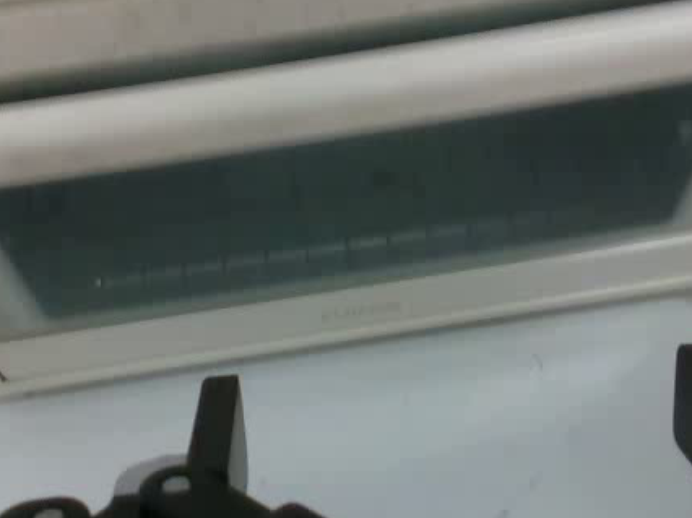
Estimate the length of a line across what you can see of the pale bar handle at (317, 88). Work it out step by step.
Physical size ≈ 2.3 cm
Opposite edges: (314, 62), (325, 137)
Apparent size = sqrt((325 - 314)^2 + (137 - 62)^2) = 76 px
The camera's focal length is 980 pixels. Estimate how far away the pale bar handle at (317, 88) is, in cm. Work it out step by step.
Distance = focal length * physical size / apparent size = 980 * 2.3 / 76 = 29.7 cm
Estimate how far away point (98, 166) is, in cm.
29.5
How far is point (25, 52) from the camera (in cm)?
31.9
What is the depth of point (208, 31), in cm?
32.2
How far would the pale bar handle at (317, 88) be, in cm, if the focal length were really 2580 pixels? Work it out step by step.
Distance = focal length * physical size / apparent size = 2580 * 2.3 / 76 = 78.1 cm
